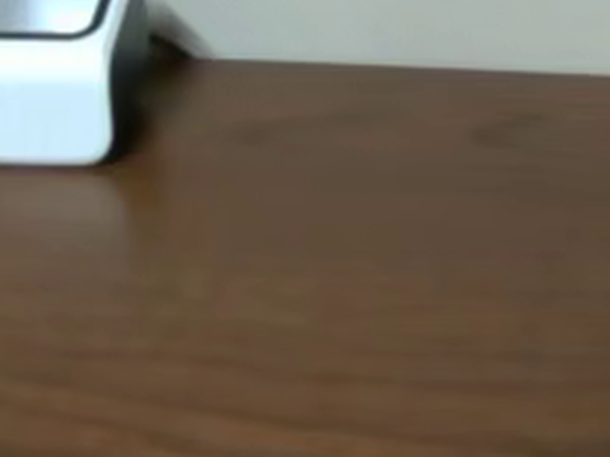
In three-dimensional space, how far apart are pixel (464, 299) and pixel (596, 358)?
A. 31 mm
B. 61 mm
B
Give the depth of pixel (449, 393) relative to the camera.
A. 351 mm
B. 740 mm
C. 1561 mm
D. 166 mm
A
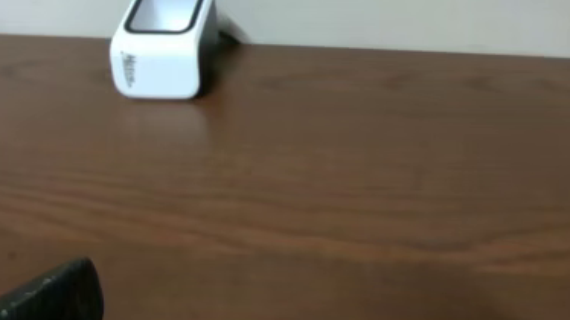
In three-dimensional space, how far apart are pixel (87, 3) and pixel (470, 101)?
A. 142 mm
B. 262 mm
C. 484 mm
C
Give the depth of pixel (470, 101) relative to the camera.
A. 822 mm
B. 2500 mm
C. 1434 mm
D. 471 mm
D
